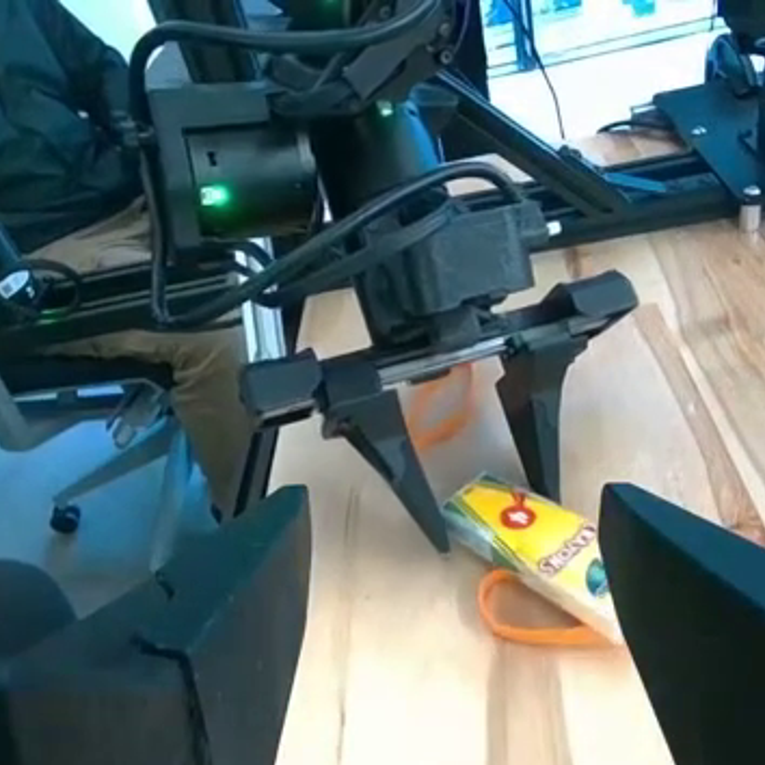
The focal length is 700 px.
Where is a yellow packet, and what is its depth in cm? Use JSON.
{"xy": [511, 526], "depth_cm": 29.9}
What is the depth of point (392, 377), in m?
0.294
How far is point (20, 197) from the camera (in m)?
1.099
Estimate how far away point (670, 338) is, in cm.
39.3
